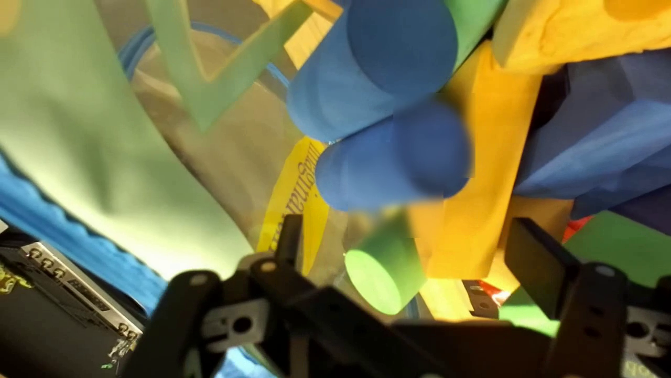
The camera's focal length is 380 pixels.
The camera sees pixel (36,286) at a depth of 88.3 inches.
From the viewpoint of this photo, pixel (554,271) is 5.0 inches away.
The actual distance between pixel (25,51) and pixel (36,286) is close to 108.4 inches.
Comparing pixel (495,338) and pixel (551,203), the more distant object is pixel (551,203).
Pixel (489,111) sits 5.8 inches from the camera.
